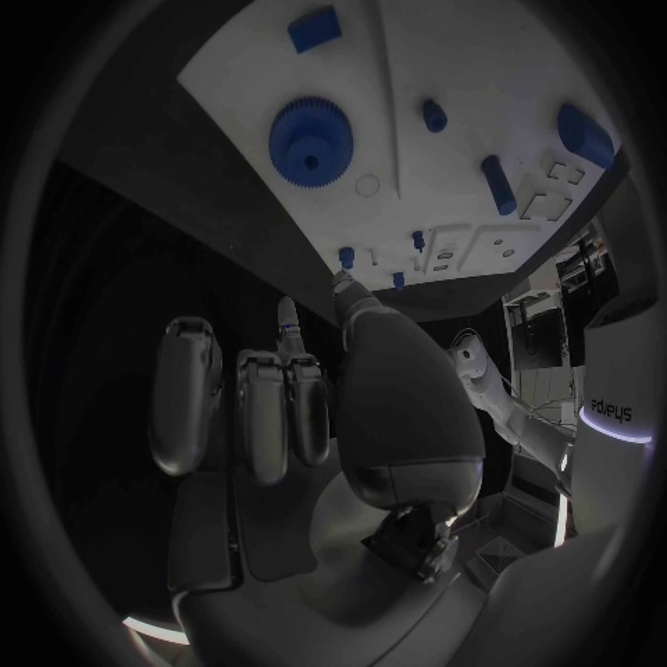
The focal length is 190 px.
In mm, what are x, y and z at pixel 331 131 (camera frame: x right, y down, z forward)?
(1, -108, 97)

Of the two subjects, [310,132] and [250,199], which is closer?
[310,132]

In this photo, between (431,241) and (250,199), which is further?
(431,241)

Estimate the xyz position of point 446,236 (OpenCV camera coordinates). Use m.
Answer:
(0.153, -0.100, 0.203)

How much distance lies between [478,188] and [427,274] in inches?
7.26

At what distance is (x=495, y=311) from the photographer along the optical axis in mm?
1117

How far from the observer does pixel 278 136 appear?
0.320 feet

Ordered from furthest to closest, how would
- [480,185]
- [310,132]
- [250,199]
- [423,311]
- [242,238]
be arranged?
[423,311]
[242,238]
[250,199]
[480,185]
[310,132]

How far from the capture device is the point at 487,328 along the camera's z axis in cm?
113.7

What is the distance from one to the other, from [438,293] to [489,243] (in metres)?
0.219

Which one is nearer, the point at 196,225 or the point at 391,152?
the point at 391,152

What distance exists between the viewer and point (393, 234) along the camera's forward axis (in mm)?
220

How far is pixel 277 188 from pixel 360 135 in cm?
8.5

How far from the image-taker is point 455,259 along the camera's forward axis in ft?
0.837

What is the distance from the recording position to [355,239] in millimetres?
230

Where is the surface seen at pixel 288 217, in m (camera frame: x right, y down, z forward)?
(-0.046, -0.104, 0.192)

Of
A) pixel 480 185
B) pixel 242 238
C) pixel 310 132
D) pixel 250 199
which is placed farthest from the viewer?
pixel 242 238

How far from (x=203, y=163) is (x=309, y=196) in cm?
10.3

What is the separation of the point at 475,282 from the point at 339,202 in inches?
14.64

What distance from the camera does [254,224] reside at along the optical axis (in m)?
0.197

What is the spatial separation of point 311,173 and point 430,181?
10.1cm

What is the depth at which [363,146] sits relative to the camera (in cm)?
11.7

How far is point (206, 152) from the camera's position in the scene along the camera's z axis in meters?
0.106
